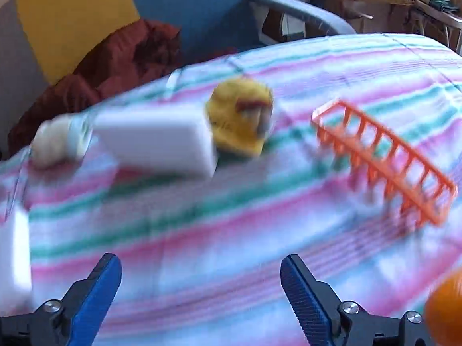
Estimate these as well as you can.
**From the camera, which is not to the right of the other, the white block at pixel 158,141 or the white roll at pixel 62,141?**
the white roll

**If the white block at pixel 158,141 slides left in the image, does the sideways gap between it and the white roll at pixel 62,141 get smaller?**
yes

